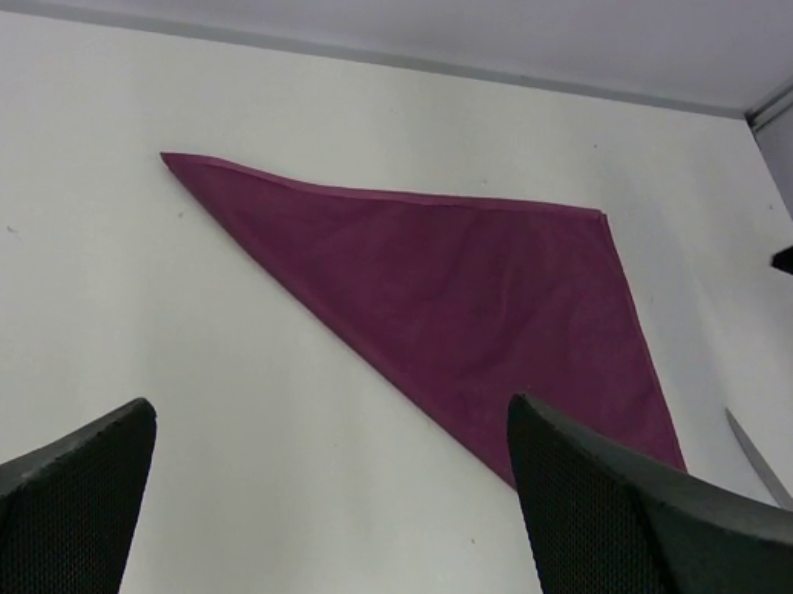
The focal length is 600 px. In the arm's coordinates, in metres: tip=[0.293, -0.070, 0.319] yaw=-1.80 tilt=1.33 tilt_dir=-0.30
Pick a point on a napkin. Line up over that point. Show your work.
Napkin: pixel (461, 288)
Where the gripper would land: (202, 535)
Error right in the image ≈ 0.221 m
Error up in the image ≈ 0.228 m
Image right, in the arm's axes = (cos(yaw), sin(yaw)) = (cos(-1.80), sin(-1.80)) = (-0.227, -0.974)
Image up, in the arm's axes = (-sin(yaw), cos(yaw)) = (0.974, -0.227)
Move = error right × image right + error up × image up = 0.221 × (-0.227, -0.974) + 0.228 × (0.974, -0.227) = (0.172, -0.267) m
New position = tip + move = (0.293, -0.070) + (0.172, -0.267) = (0.465, -0.337) m
Distance to move = √(0.172² + (-0.267)²) = 0.318 m
Lined up before moving (within 0.02 m)? 0.318 ≥ 0.02, so no
